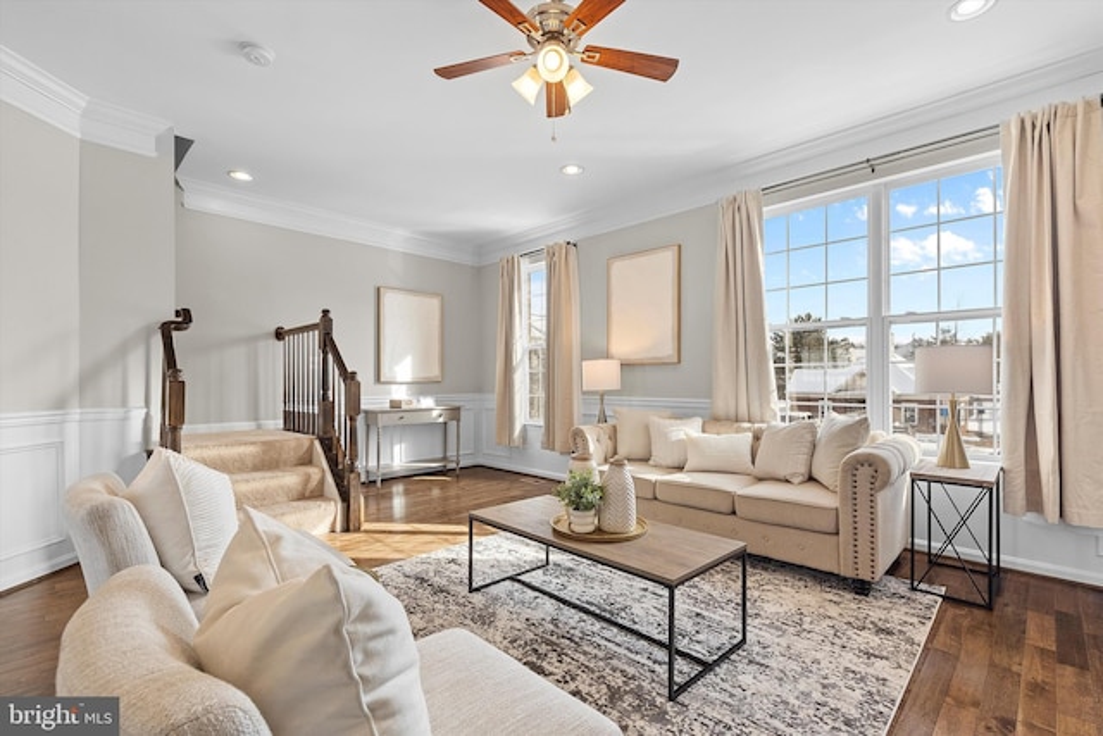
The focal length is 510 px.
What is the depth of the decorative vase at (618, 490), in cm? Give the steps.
Endpoints: (618, 457), (618, 534)
True span: about 34.7 cm
Span in pixels = 534 - 457 = 77 px
Depth = focal length * true span / span in pixels = 510 * 34.7 / 77 = 229.8 cm
